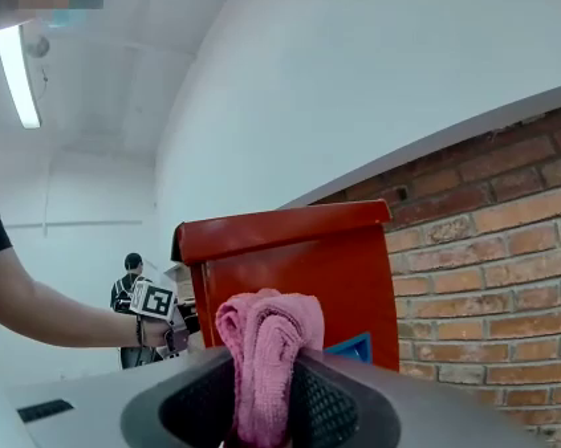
The nearer to the camera, of the surface at column 401, row 223 and the cloth at pixel column 267, row 363, is the cloth at pixel column 267, row 363.
The distance of the surface at column 126, row 252 from the cloth at pixel column 267, row 363 is about 261.5 cm.
Going straight from the surface at column 104, row 98 to the surface at column 385, row 304 covers 266.5 cm.
As the crow flies, the surface at column 228, row 73 to the surface at column 324, row 126 is 74.1 cm.
The depth of the surface at column 324, row 126 is 49.1 cm.
The z-distance from the camera to the surface at column 126, row 252 is 196.1 cm.
From where the picture was taken, the surface at column 385, row 304 is about 17.6 cm away.
